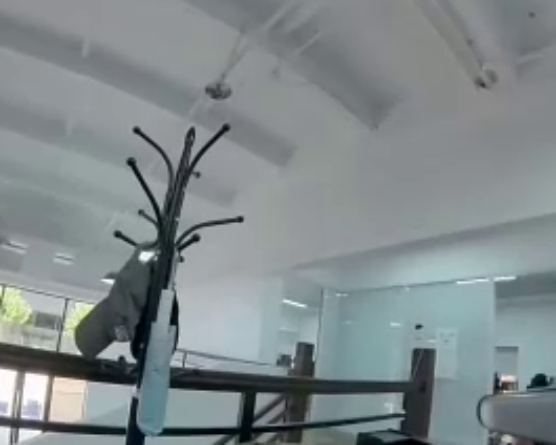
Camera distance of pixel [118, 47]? 279 cm, roughly.
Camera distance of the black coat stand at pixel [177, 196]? 86 cm, roughly.
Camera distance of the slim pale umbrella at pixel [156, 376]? 62 cm, roughly.
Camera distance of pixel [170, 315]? 71 cm, roughly.
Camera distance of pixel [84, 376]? 78 cm, roughly.
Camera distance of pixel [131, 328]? 65 cm, roughly.
